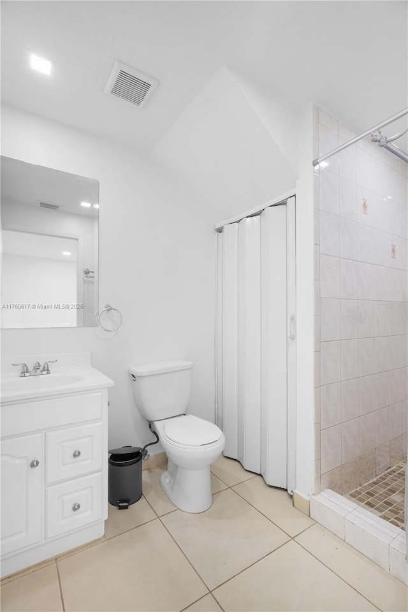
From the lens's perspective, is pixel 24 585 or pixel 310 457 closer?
pixel 24 585

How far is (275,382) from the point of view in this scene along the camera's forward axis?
6.51ft

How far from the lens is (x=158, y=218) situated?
7.45ft

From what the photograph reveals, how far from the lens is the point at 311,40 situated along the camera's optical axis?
139 cm

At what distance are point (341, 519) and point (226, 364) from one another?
3.87 ft

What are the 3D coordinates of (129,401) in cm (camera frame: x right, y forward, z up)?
(-53, 212, -68)

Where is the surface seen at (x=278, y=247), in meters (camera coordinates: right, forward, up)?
(0.49, 1.97, 0.39)

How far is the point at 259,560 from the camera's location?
1.41 meters

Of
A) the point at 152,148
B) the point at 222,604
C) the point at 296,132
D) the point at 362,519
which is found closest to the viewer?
the point at 222,604

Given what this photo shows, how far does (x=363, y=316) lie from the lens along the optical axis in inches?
81.0

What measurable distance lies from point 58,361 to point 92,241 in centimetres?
80

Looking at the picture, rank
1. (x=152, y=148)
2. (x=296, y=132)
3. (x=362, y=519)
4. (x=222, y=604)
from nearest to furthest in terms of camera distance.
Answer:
(x=222, y=604) → (x=362, y=519) → (x=296, y=132) → (x=152, y=148)

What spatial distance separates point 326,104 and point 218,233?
1.13 metres

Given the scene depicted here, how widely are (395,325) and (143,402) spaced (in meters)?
1.99

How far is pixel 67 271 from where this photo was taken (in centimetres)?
190

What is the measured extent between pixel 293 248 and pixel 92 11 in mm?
1486

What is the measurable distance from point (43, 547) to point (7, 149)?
6.90 ft

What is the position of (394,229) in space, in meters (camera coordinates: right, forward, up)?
(1.50, 2.35, 0.60)

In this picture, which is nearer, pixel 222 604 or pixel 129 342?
pixel 222 604

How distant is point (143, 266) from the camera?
7.20 ft

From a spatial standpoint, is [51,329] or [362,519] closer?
[362,519]

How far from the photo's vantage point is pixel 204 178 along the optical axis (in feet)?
7.29

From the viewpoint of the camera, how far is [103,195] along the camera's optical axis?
2045 millimetres
